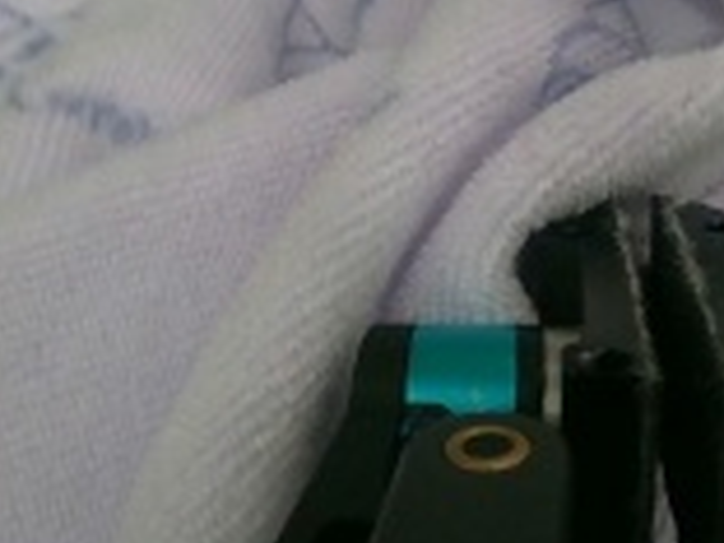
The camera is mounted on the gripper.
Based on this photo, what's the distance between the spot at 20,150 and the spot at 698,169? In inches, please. 3.5 inches
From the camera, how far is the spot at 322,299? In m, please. 0.108 metres
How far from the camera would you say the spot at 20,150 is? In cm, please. 14.1 centimetres
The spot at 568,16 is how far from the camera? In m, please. 0.126 metres
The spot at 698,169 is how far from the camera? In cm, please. 10.9 centimetres
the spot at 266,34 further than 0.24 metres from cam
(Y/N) N
